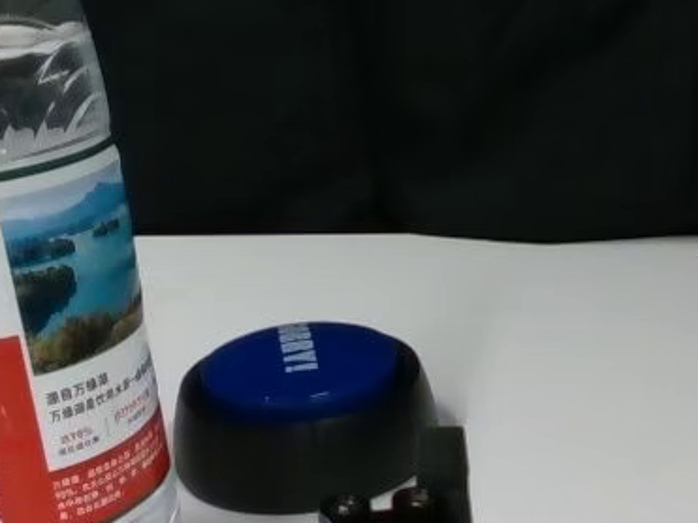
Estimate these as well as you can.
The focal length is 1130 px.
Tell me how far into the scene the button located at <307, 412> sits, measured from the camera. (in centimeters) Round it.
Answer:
34 cm
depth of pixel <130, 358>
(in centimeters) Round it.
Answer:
28 cm
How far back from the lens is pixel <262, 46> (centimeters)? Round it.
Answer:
60 cm
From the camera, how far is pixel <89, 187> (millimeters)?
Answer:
262 mm
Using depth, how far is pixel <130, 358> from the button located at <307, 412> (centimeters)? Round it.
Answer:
8 cm
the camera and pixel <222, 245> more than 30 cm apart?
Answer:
yep
